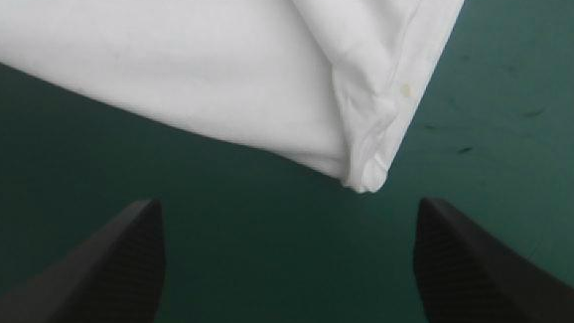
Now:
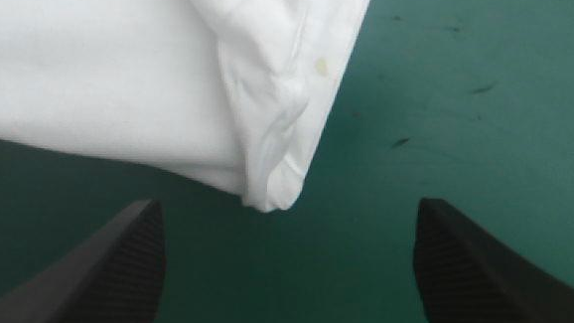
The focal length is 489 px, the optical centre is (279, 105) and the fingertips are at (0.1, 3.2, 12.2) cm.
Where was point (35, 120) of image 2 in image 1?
[202, 117]
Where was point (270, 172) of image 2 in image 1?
[365, 164]
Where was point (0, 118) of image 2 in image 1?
[178, 114]
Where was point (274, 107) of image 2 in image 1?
[373, 117]
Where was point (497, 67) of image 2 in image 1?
[545, 97]
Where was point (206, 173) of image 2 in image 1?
[316, 161]
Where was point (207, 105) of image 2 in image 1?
[323, 112]
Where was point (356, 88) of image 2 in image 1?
[431, 108]
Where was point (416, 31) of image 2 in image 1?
[481, 67]
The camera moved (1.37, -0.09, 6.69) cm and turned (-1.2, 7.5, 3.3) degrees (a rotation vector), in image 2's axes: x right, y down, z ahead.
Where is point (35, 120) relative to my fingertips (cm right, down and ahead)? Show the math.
Match in image 1: (202, 117)
Lens distortion: small
Without the rotation = (202, 117) rotated by (1.2, -7.5, -3.3) degrees = (135, 113)
Disparity in x = 135 - 35 = 100 px
Pixels from centre = 135 - 279 = -144 px
Depth = (focal length * move right - pixels from centre * move ahead) / disparity = (489 * 1.37 - (-144) * 6.69) / 100 = (669.93 - (-963.36)) / 100 = 1633.29 / 100 = 16.3 cm
Right of the camera = (x - centre x) * depth / focal length = (35 - 279) * 16.3 / 489 = -8.1 cm
Down from the camera = (y - centre y) * depth / focal length = (120 - 105) * 16.3 / 489 = 0.5 cm
From the fingertips = (right, down, depth) - fingertips = (-8.1, 0.5, 16.3) - (0.1, 3.2, 12.2) = (-8.2, -2.7, 4.1) cm
Between the fingers? no
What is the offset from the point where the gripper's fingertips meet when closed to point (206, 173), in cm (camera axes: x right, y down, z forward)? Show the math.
Match in image 1: (316, 161)
Lens distortion: small
Without the rotation = (316, 161) rotated by (1.2, -7.5, -3.3) degrees = (255, 150)
Disparity in x = 255 - 206 = 49 px
Pixels from centre = 255 - 279 = -24 px
Depth = (focal length * move right - pixels from centre * move ahead) / disparity = (489 * 1.37 - (-24) * 6.69) / 49 = (669.93 - (-160.56)) / 49 = 830.49 / 49 = 16.9 cm
Right of the camera = (x - centre x) * depth / focal length = (206 - 279) * 16.9 / 489 = -2.5 cm
Down from the camera = (y - centre y) * depth / focal length = (173 - 105) * 16.9 / 489 = 2.4 cm
From the fingertips = (right, down, depth) - fingertips = (-2.5, 2.4, 16.9) - (0.1, 3.2, 12.2) = (-2.6, -0.8, 4.7) cm
Between the fingers? no
